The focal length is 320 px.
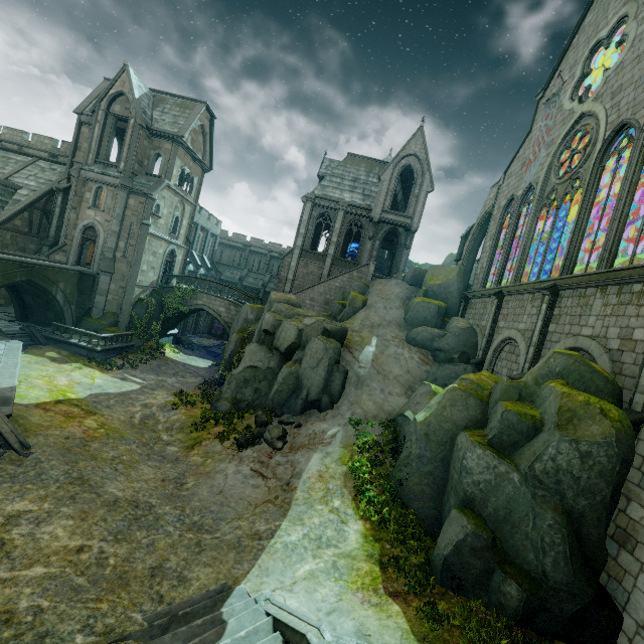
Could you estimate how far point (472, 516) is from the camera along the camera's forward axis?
920 centimetres

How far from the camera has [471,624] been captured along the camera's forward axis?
300 inches

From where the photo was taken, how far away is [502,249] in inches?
891

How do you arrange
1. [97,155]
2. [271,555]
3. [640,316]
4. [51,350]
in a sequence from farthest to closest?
[97,155], [51,350], [640,316], [271,555]

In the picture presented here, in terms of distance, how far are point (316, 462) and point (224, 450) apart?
14.7ft

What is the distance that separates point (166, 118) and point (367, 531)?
34.4 metres

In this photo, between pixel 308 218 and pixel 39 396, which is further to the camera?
pixel 308 218

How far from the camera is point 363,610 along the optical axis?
8477 mm

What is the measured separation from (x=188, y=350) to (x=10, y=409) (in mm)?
22816

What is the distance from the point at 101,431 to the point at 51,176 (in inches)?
1101

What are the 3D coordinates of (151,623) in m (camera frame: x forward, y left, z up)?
(7.11, 3.77, -6.65)

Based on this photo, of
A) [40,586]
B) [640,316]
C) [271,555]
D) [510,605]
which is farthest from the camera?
[640,316]

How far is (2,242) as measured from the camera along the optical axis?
85.0ft

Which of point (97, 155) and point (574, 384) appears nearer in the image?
point (574, 384)

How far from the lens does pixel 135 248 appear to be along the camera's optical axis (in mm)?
27016

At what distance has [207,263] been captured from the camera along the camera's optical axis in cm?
4378

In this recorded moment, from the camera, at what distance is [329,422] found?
16.0 m

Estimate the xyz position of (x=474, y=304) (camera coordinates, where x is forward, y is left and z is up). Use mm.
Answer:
(23719, -11229, 1297)

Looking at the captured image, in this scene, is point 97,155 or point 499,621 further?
point 97,155

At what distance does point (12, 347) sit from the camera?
734 inches

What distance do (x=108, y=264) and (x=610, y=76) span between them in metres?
34.0

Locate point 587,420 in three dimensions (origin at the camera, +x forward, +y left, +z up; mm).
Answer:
(8789, -7237, -2678)

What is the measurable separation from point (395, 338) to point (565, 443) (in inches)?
542
